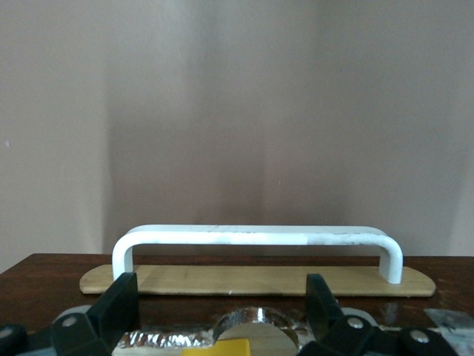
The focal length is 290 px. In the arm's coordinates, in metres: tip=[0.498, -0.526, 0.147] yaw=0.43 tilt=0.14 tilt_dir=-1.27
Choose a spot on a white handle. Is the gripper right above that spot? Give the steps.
White handle: pixel (241, 235)
Going straight down, the gripper lands at: (222, 279)
Error right in the picture ≈ 0.012 m
Error up in the picture ≈ 0.023 m
Picture right, in the arm's axes = (cos(yaw), sin(yaw)) = (cos(0.43), sin(0.43)) = (0.909, 0.417)
Picture up, in the arm's axes = (-sin(yaw), cos(yaw)) = (-0.417, 0.909)
Move = error right · picture right + error up · picture up = 0.012 · (0.909, 0.417) + 0.023 · (-0.417, 0.909) = (0.001, 0.026) m
New position = tip + move = (0.498, -0.526) + (0.001, 0.026) = (0.499, -0.500) m
Length of the move = √(0.001² + 0.026²) = 0.026 m
Lined up (within 0.02 m)? 0.026 ≥ 0.02, so no
